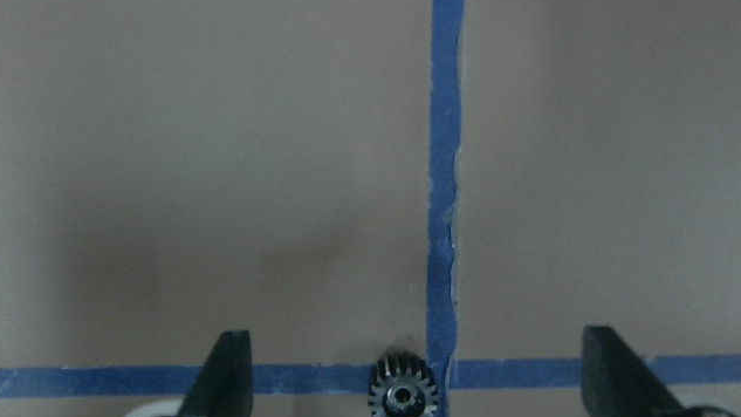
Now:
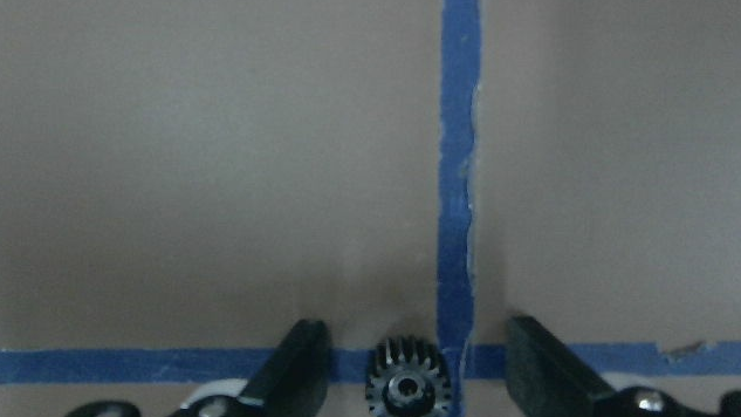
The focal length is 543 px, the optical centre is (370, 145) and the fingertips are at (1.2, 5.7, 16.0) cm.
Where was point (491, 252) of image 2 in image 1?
[470, 283]
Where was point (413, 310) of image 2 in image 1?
[407, 332]
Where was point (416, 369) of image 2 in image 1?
[409, 380]
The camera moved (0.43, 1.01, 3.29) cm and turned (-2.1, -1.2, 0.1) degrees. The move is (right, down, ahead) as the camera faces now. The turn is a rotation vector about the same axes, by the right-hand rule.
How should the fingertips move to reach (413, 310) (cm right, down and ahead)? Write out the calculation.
In image 1: (407, 332)
Lens distortion: small
Without the rotation = (407, 332) rotated by (2.1, 1.2, -0.1) degrees = (418, 310)
Parallax in x = 418 − 413 = 5 px, too small to triangulate
Depth by eye ≈ 14.5 cm
Right of the camera = (x − centre x) × depth / focal length = (413 − 370) × 14.5 / 543 = 1.1 cm
Down from the camera = (y − centre y) × depth / focal length = (310 − 145) × 14.5 / 543 = 4.4 cm
From the fingertips = (right, down, depth) − fingertips = (1.1, 4.4, 14.5) − (1.2, 5.7, 16.0) = (-0.1, -1.3, -1.5) cm
Between the fingers? maybe
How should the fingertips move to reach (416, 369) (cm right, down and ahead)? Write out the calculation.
In image 1: (409, 380)
Lens distortion: small, but the shift is too small to rely on once the turn is undone
Depth by eye ≈ 13.7 cm
Right of the camera = (x − centre x) × depth / focal length = (416 − 370) × 13.7 / 543 = 1.2 cm
Down from the camera = (y − centre y) × depth / focal length = (369 − 145) × 13.7 / 543 = 5.7 cm
From the fingertips = (right, down, depth) − fingertips = (1.2, 5.7, 13.7) − (1.2, 5.7, 16.0) = (0.0, 0.0, -2.3) cm
Between the fingers? yes
